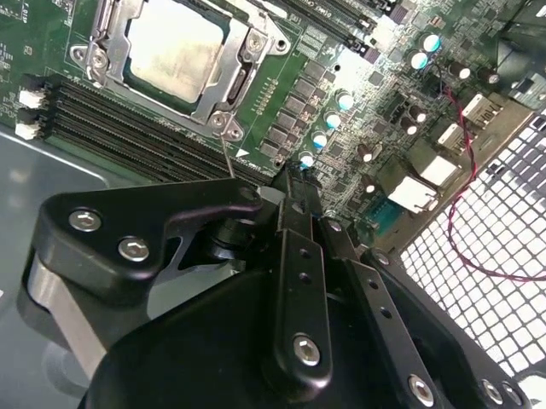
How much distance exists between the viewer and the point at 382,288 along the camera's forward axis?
9.3 cm

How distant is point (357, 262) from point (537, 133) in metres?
0.117

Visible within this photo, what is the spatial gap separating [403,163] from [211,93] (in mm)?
118

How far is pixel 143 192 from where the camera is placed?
0.088 m

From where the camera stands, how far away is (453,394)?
0.080 metres

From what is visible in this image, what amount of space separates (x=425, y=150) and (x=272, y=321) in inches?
6.21

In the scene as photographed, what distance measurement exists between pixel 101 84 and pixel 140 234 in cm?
14.8

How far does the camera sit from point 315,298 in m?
0.077

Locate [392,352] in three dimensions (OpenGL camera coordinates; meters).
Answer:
(0.025, -0.031, -0.070)

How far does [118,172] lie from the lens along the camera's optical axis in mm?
218

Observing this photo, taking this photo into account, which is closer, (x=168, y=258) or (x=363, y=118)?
(x=168, y=258)

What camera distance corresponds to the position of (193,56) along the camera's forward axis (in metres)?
0.173

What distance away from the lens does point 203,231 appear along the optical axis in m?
0.106

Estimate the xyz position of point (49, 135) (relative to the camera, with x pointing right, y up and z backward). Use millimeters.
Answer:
(-132, 40, -199)

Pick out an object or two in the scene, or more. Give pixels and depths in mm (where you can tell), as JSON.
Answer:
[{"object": "cpu cover", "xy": [224, 81], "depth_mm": 180}, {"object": "red wire", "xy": [450, 226]}, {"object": "thin locking lever wire", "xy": [226, 155]}]

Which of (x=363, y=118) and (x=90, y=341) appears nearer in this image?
(x=90, y=341)

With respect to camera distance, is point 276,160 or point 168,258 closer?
point 168,258

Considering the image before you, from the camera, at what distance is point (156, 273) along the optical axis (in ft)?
0.228
